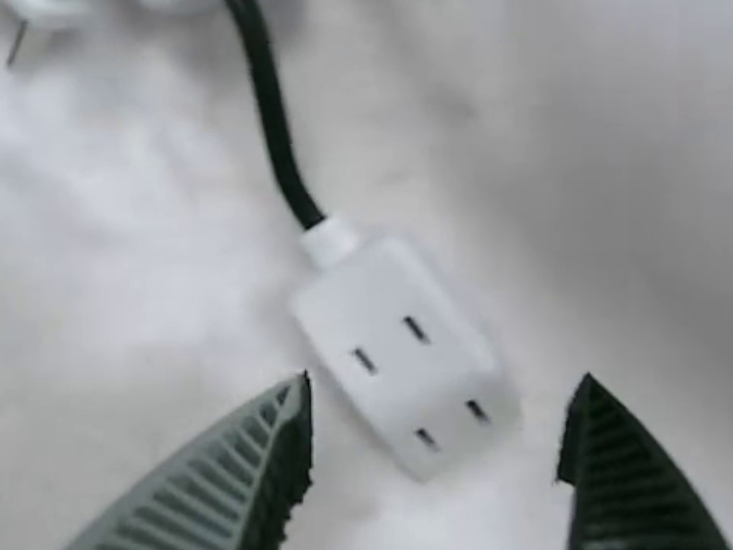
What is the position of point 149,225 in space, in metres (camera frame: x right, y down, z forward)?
(-0.045, -0.010, 0.146)

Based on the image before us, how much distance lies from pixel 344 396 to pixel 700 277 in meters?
0.08

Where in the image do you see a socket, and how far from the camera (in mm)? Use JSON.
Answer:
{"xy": [399, 377], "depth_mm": 148}

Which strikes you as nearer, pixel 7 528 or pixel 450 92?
pixel 450 92

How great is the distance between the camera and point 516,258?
5.71 inches

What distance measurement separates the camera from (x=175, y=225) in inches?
5.74

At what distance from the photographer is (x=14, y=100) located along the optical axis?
5.51 inches

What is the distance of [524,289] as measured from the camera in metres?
0.15

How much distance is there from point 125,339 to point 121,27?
0.07 meters

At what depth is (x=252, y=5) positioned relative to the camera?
0.13 metres

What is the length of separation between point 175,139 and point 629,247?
93 millimetres

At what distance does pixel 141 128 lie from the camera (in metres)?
0.14

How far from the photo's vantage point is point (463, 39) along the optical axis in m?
0.13

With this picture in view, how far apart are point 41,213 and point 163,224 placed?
2.6 centimetres

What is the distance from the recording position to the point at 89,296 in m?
0.15

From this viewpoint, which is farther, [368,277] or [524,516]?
[524,516]

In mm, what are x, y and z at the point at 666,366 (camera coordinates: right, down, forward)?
(62, 19, 152)

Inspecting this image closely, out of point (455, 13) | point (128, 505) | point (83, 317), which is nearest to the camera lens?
point (128, 505)
